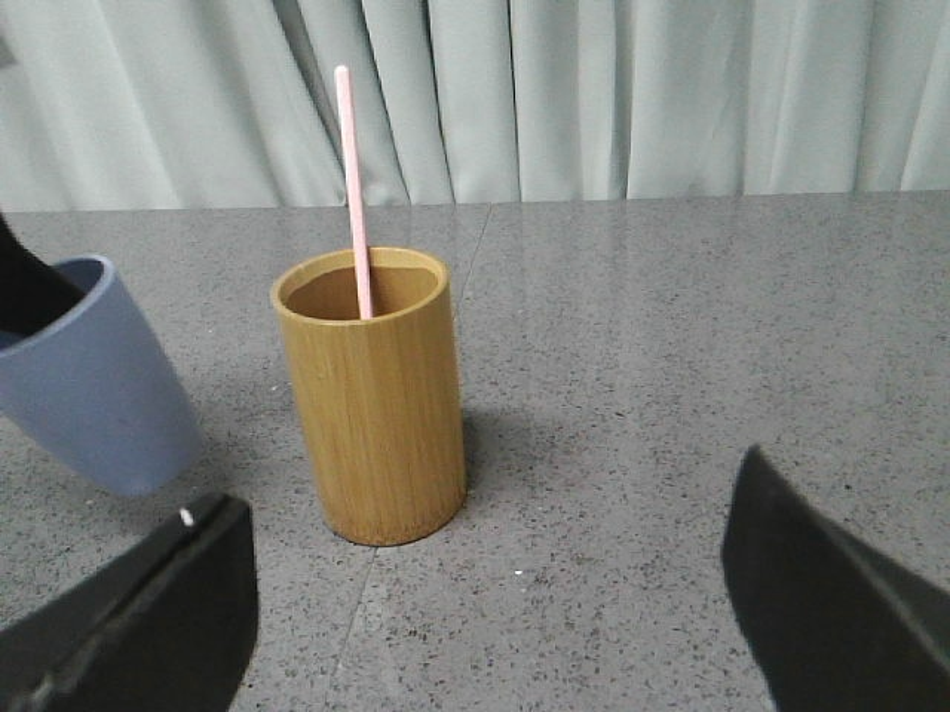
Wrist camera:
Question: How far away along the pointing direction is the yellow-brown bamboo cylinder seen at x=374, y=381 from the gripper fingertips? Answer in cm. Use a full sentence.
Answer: Moving straight along its axis, the tool tip reaches the level of the yellow-brown bamboo cylinder seen at x=374, y=381 after 19.3 cm.

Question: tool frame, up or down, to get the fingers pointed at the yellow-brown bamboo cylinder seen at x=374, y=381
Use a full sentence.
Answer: In the tool frame, pointing straight at the yellow-brown bamboo cylinder seen at x=374, y=381 requires the gripper to move down.

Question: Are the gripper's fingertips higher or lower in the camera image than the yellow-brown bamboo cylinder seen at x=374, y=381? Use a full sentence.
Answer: In the camera image, the gripper's fingertips appear lower than the yellow-brown bamboo cylinder seen at x=374, y=381.

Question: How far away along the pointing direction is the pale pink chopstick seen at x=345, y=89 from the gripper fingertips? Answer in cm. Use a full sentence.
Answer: Moving straight along its axis, the tool tip reaches the level of the pale pink chopstick seen at x=345, y=89 after 24.7 cm.

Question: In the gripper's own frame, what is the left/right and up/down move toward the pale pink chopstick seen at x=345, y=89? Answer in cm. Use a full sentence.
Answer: The in-plane displacement from the gripper axis to the pale pink chopstick seen at x=345, y=89 amounts to 6.1 cm left and 6.0 cm up.

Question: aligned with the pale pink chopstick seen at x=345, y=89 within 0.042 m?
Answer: no

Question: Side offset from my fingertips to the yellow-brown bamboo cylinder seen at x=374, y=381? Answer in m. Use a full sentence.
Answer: Centering the tool tip on the yellow-brown bamboo cylinder seen at x=374, y=381 calls for a sideways translation of 0.046 m left.

